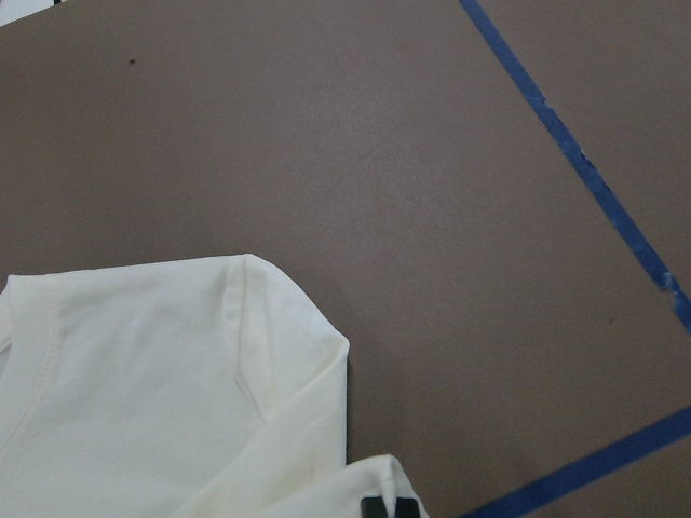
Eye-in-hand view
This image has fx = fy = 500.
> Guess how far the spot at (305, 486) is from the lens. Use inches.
Estimated at 8.2 in.
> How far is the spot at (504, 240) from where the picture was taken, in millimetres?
I'd estimate 262 mm.
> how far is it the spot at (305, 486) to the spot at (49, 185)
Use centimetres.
My estimate is 23.3 cm.
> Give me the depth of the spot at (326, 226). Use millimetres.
It's 275 mm away.
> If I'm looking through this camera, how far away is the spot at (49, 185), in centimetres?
Maybe 30.1 cm.
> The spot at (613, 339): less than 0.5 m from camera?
Yes
